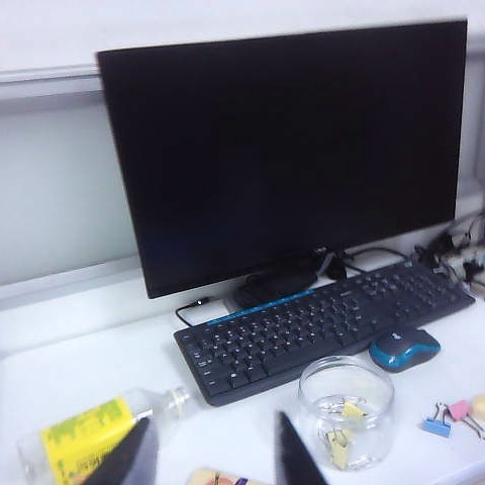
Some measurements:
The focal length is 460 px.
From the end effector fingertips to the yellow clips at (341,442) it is 0.433 meters.
